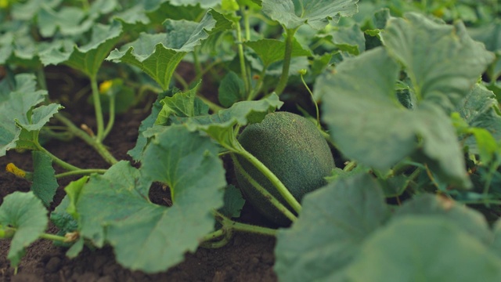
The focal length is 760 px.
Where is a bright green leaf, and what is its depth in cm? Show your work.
Location: (44, 178)
Edge pixels: (40, 152), (47, 206)
Apparent size = sqrt((47 - 40)^2 + (206 - 152)^2) = 54 px
Actual size: about 7.7 cm
Depth = focal length * actual size / apparent size = 760 * 7.7 / 54 = 108.4 cm
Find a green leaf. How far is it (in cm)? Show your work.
Location: (386, 118)
Edge pixels: (322, 76), (469, 181)
Apparent size = sqrt((469 - 322)^2 + (181 - 76)^2) = 181 px
Actual size: about 19.1 cm
Depth = focal length * actual size / apparent size = 760 * 19.1 / 181 = 80.2 cm
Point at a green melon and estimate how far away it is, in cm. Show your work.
Location: (283, 160)
Edge pixels: (260, 212), (303, 117)
Apparent size = sqrt((303 - 260)^2 + (212 - 117)^2) = 104 px
Actual size: about 14.2 cm
Depth = focal length * actual size / apparent size = 760 * 14.2 / 104 = 103.8 cm
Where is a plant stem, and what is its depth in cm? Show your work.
Location: (242, 57)
Edge pixels: (236, 21), (247, 94)
Apparent size = sqrt((247 - 236)^2 + (94 - 21)^2) = 74 px
Actual size: about 11.2 cm
Depth = focal length * actual size / apparent size = 760 * 11.2 / 74 = 115.0 cm
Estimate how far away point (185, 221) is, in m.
0.876
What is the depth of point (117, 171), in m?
0.978
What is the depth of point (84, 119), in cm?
143.8
